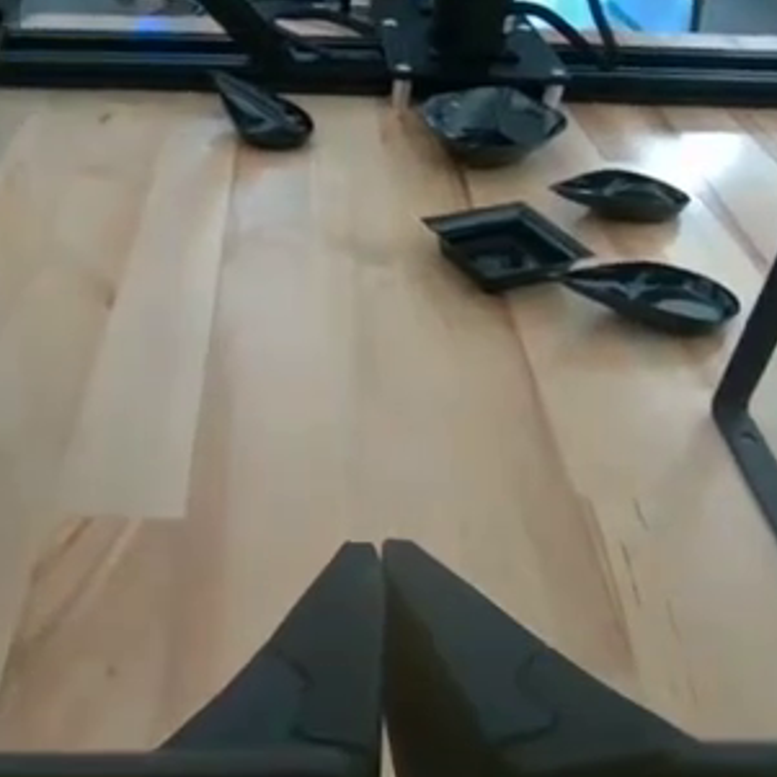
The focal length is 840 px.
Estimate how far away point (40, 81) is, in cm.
58.9
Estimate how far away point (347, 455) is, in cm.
31.3
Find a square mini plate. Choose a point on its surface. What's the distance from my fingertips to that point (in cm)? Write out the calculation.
Where the fingertips would meet: at (385, 578), depth ≈ 10.9 cm
Square mini plate: at (507, 246), depth ≈ 41.5 cm
Ahead = object depth − fingertip depth = 41.5 − 10.9 = 30.6 cm
Right of the fingertips ≈ 9.0 cm
Down from the fingertips ≈ -11.2 cm
Distance = √(ahead² + right² + down²) = √(30.6² + 9.0² + (-11.2)²) = 33.8 cm
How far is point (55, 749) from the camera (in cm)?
22.3
